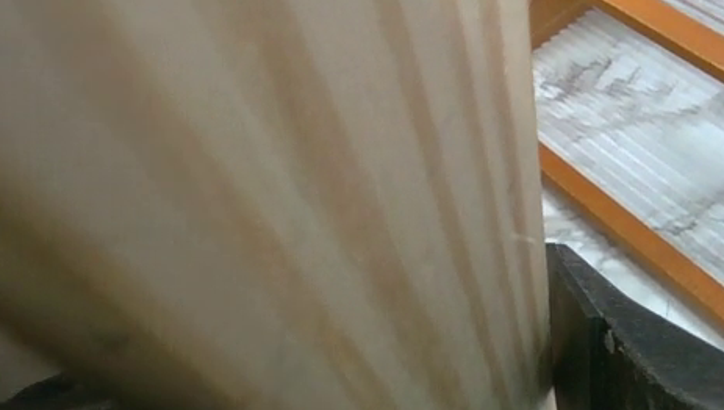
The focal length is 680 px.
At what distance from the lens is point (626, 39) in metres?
0.537

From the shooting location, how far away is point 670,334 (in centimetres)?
9.0

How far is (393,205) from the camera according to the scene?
0.255ft

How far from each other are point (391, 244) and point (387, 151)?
0.011 m

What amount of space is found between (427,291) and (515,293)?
0.028 m

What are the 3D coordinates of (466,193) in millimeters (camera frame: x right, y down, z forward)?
(14, -2, 90)

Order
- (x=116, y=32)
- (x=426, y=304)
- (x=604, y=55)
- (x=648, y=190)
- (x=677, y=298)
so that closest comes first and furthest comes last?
(x=116, y=32) → (x=426, y=304) → (x=677, y=298) → (x=648, y=190) → (x=604, y=55)

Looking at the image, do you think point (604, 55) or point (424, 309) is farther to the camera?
point (604, 55)

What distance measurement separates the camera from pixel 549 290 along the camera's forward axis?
12.3cm

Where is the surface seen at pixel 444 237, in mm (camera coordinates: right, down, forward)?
(11, 4, 88)

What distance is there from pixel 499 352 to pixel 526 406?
0.069 feet

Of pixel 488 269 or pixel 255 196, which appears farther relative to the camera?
pixel 488 269

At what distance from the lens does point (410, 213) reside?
0.081 meters

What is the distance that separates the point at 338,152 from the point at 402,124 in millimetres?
11

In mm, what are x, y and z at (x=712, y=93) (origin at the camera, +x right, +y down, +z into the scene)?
(269, -86, 486)

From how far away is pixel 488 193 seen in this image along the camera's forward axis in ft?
0.314

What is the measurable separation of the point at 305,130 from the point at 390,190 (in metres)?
0.015

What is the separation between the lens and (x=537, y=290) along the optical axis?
0.118 m

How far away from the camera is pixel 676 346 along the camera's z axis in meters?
0.084

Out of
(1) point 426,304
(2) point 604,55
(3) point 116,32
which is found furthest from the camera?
(2) point 604,55

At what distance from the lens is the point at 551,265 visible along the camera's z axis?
4.94 inches

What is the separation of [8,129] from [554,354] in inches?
4.10

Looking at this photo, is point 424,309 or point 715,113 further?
point 715,113
